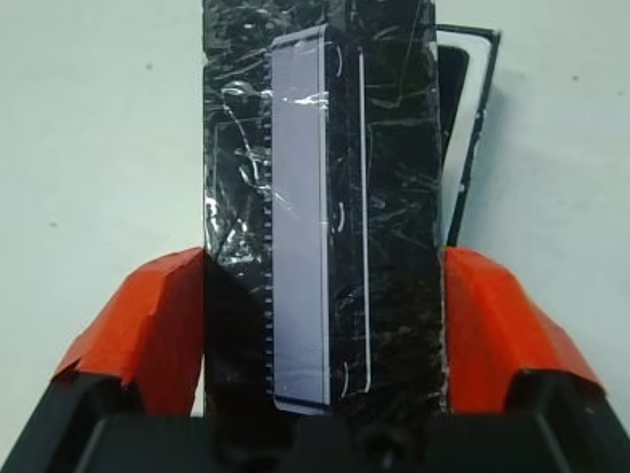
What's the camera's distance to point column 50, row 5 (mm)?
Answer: 281
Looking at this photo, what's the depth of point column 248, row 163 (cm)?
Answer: 12
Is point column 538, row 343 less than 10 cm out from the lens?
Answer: Yes
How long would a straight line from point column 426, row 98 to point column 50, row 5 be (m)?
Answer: 0.25
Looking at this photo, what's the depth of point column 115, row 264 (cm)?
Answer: 19
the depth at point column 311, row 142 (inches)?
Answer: 5
